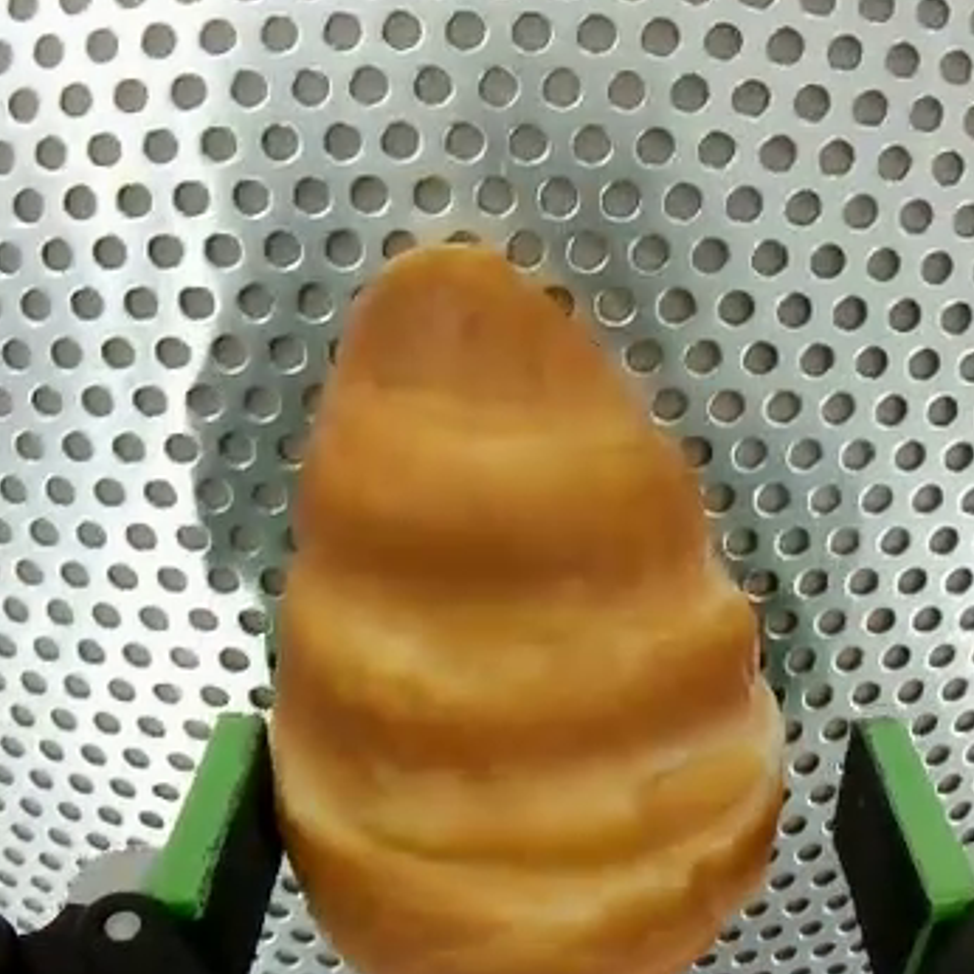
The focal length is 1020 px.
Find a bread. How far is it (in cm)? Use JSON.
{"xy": [516, 691], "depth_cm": 10.9}
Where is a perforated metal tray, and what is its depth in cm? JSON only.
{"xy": [924, 181], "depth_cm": 12.9}
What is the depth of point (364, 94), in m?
0.123
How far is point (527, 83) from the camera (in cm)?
12.3
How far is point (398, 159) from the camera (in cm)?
12.5
